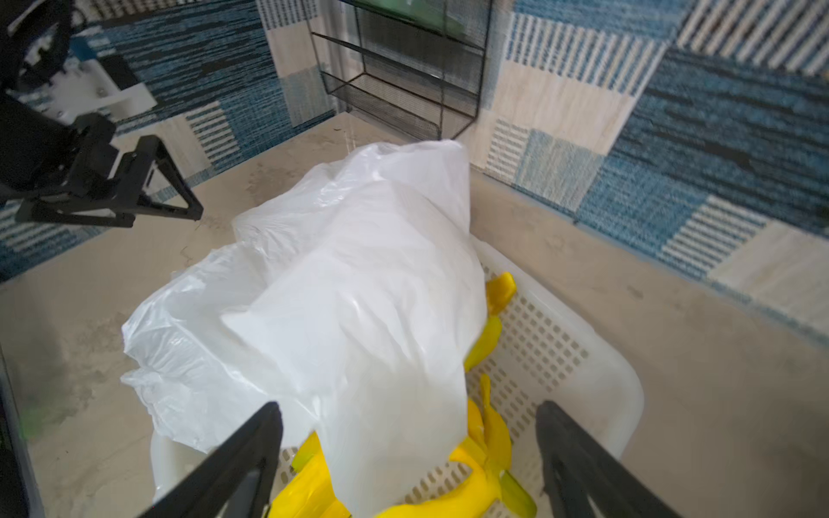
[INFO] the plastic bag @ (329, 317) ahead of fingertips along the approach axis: 8.3 centimeters
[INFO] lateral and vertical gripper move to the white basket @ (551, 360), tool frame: right by 16.5 centimeters; down by 16.9 centimeters
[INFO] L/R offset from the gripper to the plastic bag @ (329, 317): left by 5.1 centimeters
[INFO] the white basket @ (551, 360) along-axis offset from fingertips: 19.6 centimeters
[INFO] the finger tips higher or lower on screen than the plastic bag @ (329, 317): lower
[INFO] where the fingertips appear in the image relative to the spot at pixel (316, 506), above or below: above
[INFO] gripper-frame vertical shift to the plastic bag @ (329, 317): down by 2.4 centimeters
